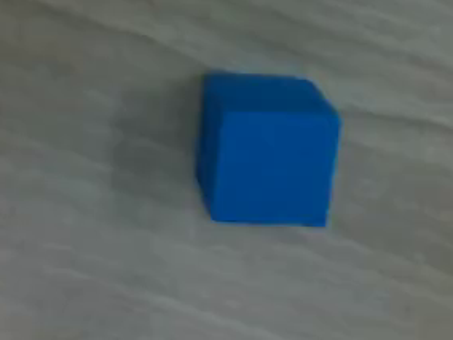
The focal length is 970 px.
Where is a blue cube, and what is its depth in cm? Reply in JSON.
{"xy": [271, 130], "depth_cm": 19.9}
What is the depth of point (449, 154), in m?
0.235
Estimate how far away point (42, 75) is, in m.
0.215
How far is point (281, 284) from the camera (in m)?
0.239
